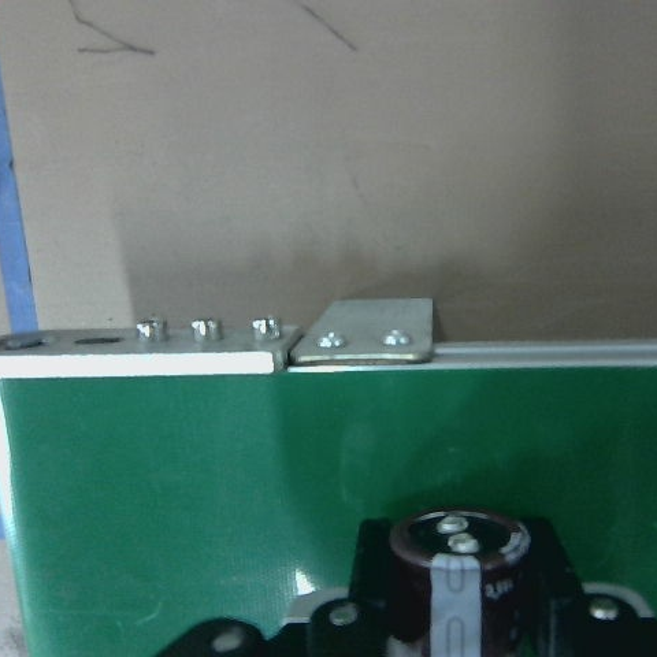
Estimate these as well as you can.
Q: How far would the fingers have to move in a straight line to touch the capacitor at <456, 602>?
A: 3.5 centimeters
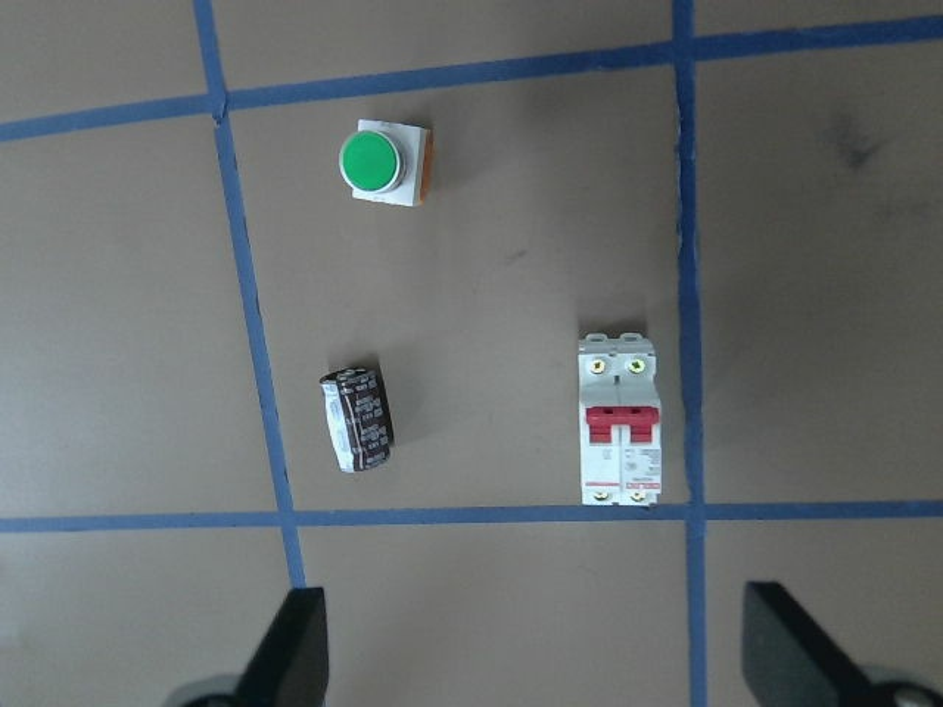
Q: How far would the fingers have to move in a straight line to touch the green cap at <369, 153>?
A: 20.5 centimeters
